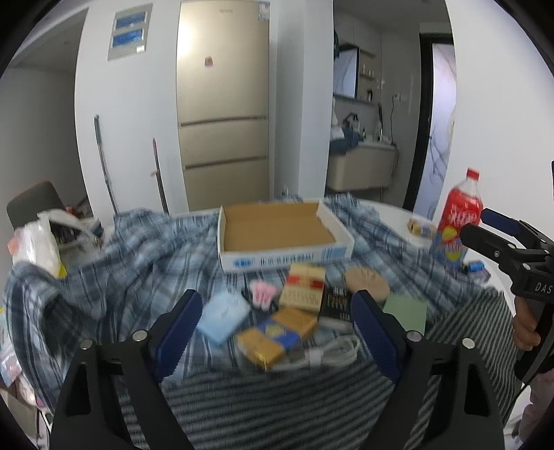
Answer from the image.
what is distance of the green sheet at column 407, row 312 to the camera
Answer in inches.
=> 9.9 in.
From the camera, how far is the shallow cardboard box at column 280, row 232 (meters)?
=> 0.467 m.
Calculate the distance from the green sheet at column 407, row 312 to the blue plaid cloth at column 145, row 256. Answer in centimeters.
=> 45.6 cm.
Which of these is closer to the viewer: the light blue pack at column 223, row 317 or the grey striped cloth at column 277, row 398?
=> The grey striped cloth.
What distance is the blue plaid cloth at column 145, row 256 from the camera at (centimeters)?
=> 35.0 cm.
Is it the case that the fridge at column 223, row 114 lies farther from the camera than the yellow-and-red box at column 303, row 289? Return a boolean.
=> True
